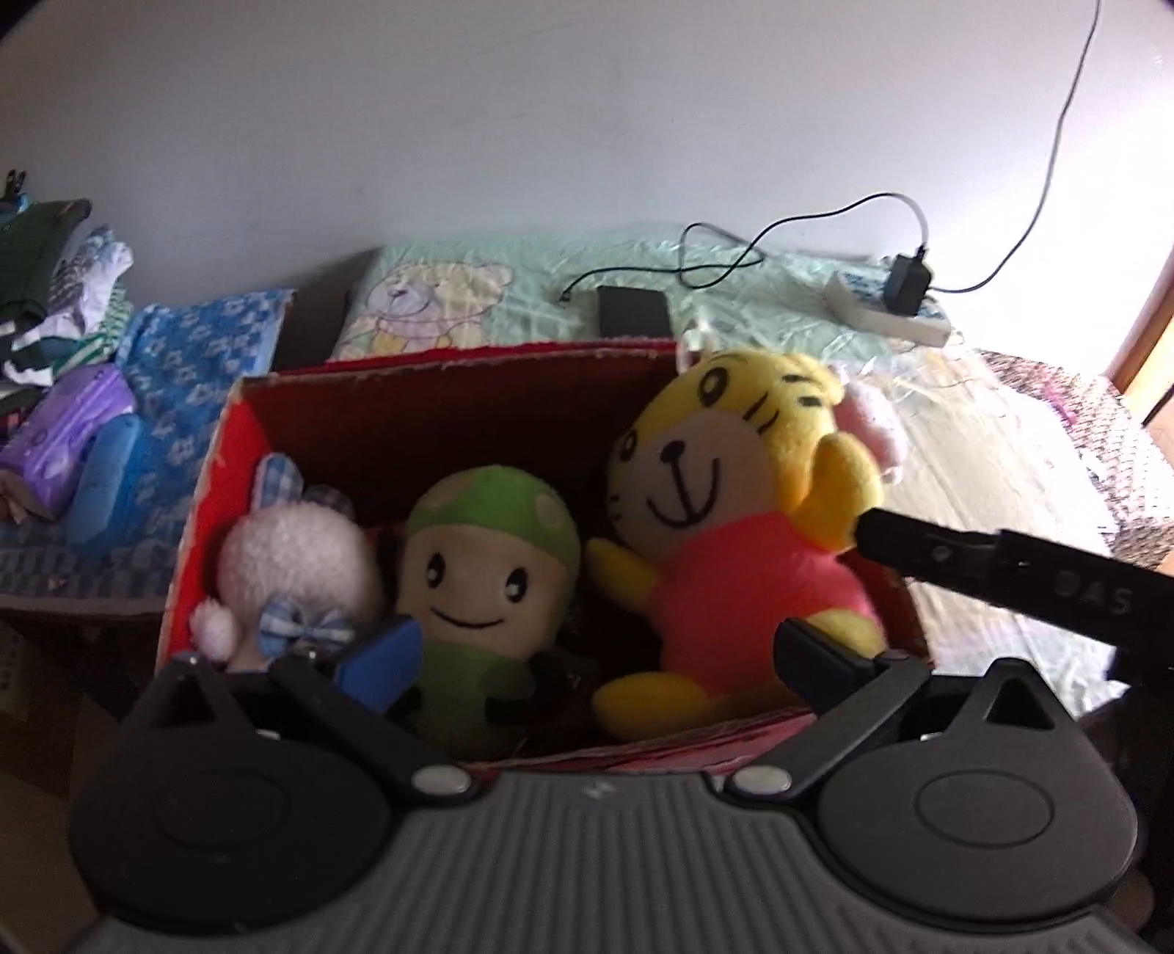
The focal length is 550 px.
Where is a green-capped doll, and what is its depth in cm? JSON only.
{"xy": [491, 541], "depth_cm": 20.5}
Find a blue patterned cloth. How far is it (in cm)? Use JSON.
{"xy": [181, 359], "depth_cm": 43.9}
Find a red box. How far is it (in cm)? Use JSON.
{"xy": [381, 428], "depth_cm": 26.8}
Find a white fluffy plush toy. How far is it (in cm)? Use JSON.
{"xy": [295, 568], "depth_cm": 18.4}
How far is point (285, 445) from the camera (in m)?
0.261
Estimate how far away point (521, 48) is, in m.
0.434
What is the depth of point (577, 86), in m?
0.480
